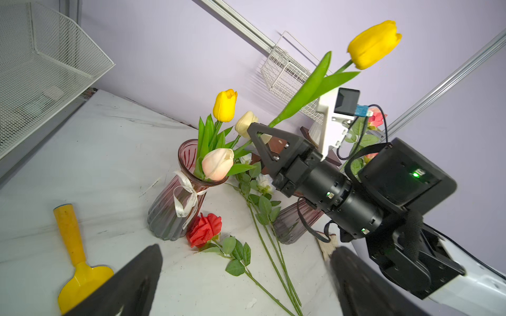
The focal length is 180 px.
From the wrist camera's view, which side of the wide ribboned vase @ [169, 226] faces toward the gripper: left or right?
right
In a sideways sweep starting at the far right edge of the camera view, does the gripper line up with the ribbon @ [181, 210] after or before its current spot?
after
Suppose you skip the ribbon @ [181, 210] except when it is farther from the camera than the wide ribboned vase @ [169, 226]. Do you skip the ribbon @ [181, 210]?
yes
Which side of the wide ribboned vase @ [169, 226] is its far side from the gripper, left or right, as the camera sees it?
left
